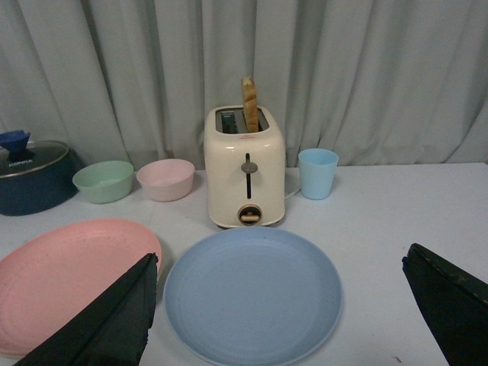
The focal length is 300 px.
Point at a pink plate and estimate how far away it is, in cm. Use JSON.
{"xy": [59, 271], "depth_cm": 44.6}
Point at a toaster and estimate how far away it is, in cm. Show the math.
Position in the image: (245, 162)
Edge pixels: (206, 168), (285, 163)
Apparent span = √((285 - 206)² + (168 - 163)²) = 79 px
Physical span ≈ 12.6 cm
Distance from the camera = focal length × physical span / apparent span = 300 × 12.6 / 79 = 47.8 cm
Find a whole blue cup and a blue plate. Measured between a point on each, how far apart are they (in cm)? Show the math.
Whole blue cup: pixel (313, 169), depth ≈ 56.5 cm
Blue plate: pixel (253, 293), depth ≈ 40.2 cm
Offset across the image ≈ 20.9 cm
Depth offset = 56.5 - 40.2 = 16.3 cm
Total distance = √(offset across the image² + depth offset²) = √(20.9² + 16.3²) = 26.5 cm
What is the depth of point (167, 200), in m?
0.611
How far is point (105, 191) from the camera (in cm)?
59.2
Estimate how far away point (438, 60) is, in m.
0.577
